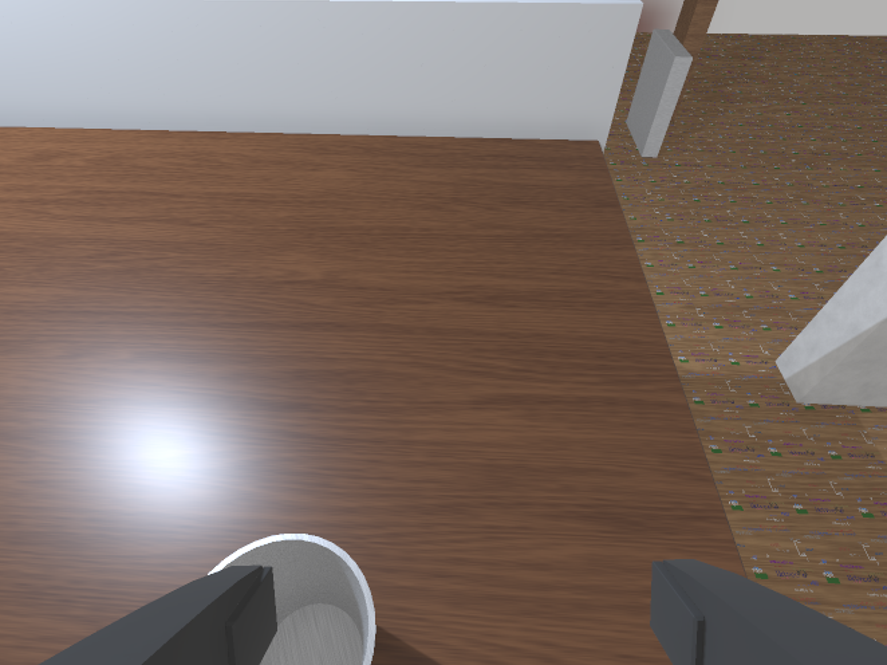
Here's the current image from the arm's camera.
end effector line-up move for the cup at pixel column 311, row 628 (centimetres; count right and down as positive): (-8.3, 12.5)
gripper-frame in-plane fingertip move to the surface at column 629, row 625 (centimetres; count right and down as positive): (10.0, 12.6)
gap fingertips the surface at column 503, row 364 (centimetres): 29.6
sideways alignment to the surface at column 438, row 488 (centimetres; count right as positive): -1.2
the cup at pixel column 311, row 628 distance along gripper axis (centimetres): 14.4
